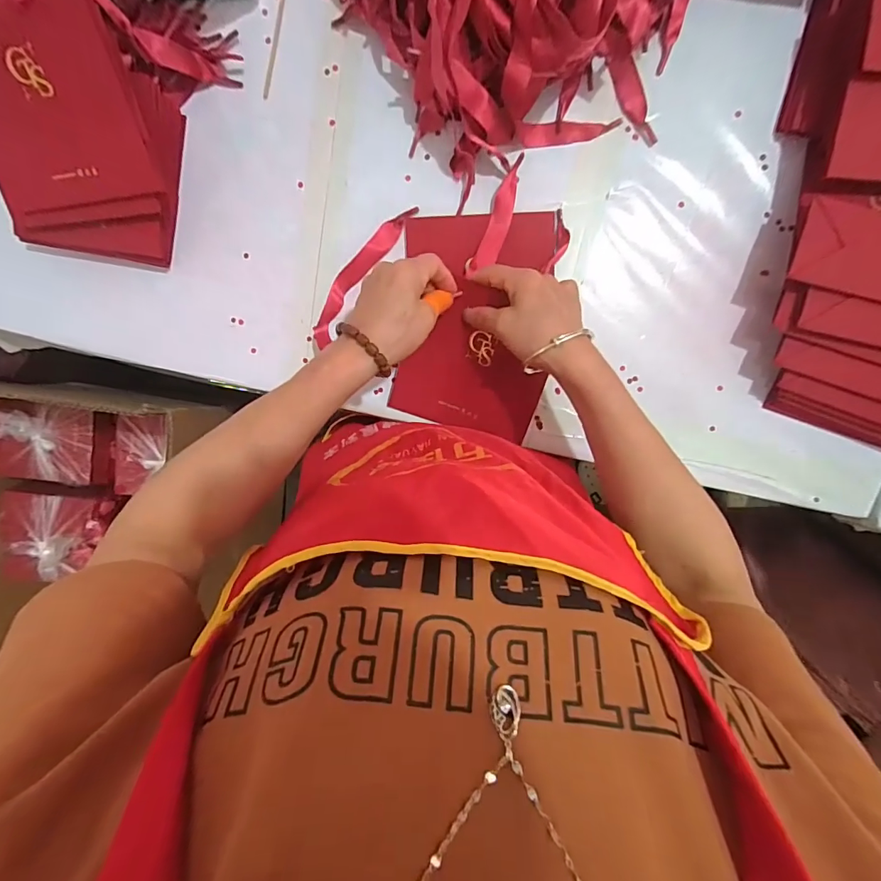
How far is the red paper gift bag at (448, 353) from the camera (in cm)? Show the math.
Edge pixels: (515, 213), (517, 444)
Real span ≈ 21.4 cm
Span in pixels = √((517 − 515)² + (444 − 213)²) = 231 px
Focal length ≈ 440 px
Depth = focal length × real span / span in pixels = 440 × 21.4 / 231 = 40.8 cm
